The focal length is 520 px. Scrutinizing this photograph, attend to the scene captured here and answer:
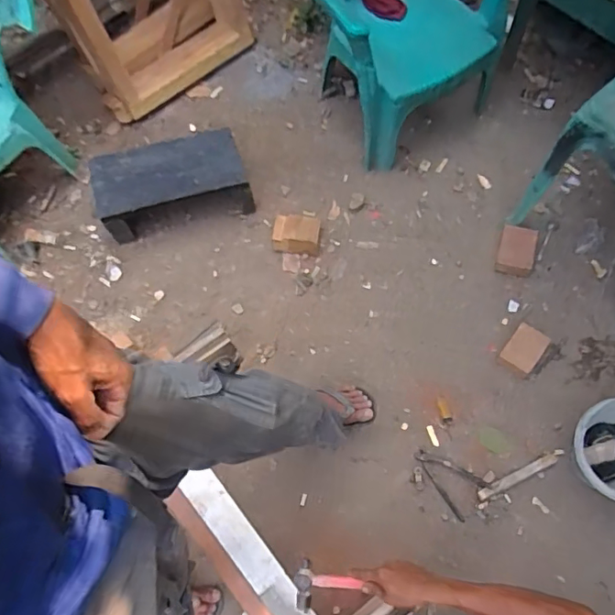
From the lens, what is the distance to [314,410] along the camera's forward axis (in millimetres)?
841

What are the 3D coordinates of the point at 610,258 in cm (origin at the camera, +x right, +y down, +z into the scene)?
(85.6, -12.8, 141.8)

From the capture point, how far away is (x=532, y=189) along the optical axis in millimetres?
1396

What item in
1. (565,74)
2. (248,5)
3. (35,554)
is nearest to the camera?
(35,554)

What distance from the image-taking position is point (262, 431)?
742 mm

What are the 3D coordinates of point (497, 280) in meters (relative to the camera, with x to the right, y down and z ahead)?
(0.553, -0.063, 1.478)

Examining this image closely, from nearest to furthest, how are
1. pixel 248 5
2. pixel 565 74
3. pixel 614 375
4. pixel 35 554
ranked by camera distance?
1. pixel 35 554
2. pixel 614 375
3. pixel 565 74
4. pixel 248 5

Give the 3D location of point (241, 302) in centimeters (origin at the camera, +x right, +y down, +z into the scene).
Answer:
(-17.1, 0.5, 151.5)

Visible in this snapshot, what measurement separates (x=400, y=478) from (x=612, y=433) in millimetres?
545

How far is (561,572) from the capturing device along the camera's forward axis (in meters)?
1.096

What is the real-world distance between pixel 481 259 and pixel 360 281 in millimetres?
355

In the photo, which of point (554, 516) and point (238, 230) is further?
point (238, 230)

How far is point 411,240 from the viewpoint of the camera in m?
1.563

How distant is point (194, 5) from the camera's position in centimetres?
181.8

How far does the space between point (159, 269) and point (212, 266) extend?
0.144 meters

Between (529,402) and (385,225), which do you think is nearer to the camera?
(529,402)

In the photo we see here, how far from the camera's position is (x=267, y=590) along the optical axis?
41.58 inches

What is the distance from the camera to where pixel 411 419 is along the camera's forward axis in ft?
4.353

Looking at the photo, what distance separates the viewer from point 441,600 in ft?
2.509

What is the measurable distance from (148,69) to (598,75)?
1330 millimetres

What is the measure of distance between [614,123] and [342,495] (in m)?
1.053

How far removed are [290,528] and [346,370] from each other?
44.1 centimetres

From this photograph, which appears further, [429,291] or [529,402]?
[429,291]
